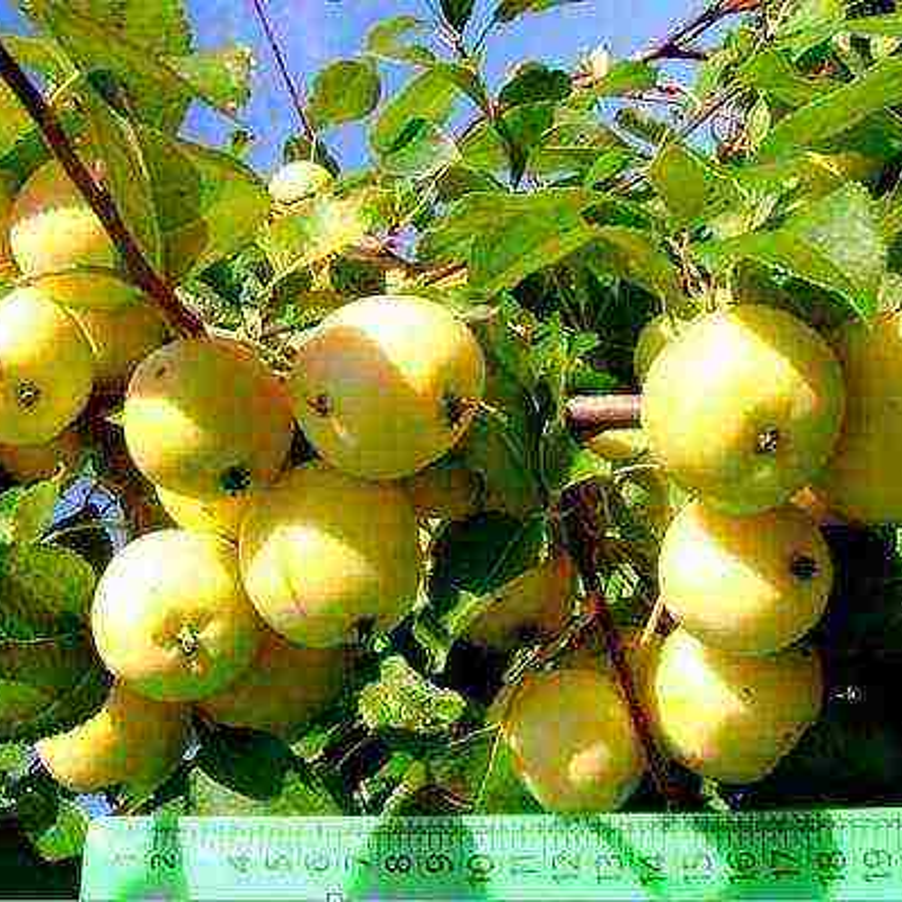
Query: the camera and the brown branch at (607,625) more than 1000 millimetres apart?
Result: No
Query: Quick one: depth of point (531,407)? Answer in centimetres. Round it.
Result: 63 centimetres
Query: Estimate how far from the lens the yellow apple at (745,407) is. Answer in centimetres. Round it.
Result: 56 centimetres
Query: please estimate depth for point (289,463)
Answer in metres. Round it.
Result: 0.62 metres
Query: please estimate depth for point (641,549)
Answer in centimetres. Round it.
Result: 64 centimetres
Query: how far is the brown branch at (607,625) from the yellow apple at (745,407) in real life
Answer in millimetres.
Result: 80 millimetres
